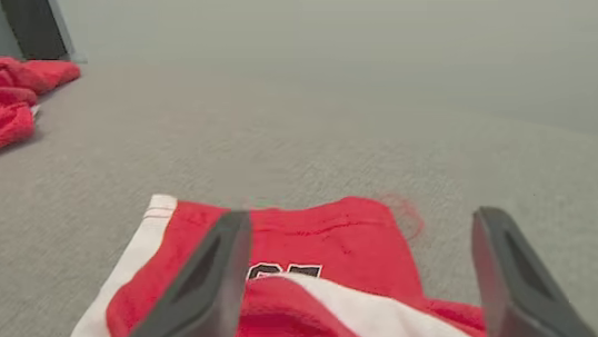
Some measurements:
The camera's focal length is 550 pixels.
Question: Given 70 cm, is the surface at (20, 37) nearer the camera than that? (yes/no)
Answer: No.

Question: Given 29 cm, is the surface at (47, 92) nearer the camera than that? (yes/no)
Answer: No.

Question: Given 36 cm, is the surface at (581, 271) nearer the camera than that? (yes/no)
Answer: Yes.

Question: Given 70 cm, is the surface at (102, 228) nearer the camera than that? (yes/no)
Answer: Yes.

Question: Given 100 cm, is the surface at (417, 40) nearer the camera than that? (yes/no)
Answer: Yes.

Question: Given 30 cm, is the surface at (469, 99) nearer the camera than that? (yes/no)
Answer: No.

